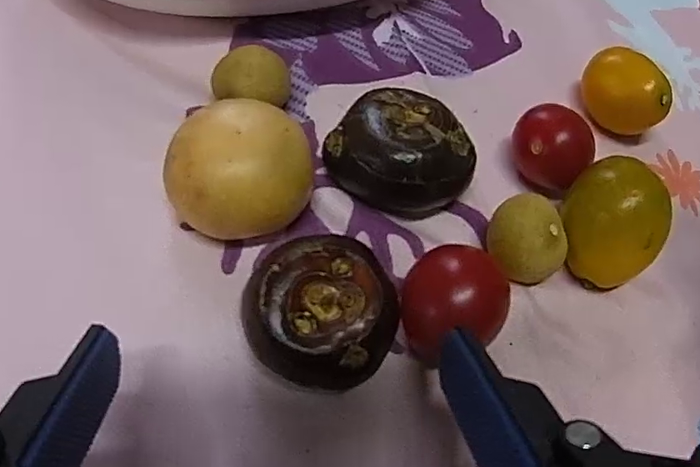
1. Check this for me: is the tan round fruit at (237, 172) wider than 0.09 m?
no
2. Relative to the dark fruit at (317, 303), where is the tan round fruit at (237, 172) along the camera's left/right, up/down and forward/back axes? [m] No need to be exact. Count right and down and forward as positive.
(-0.02, -0.03, +0.02)
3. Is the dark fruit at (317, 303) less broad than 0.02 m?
no
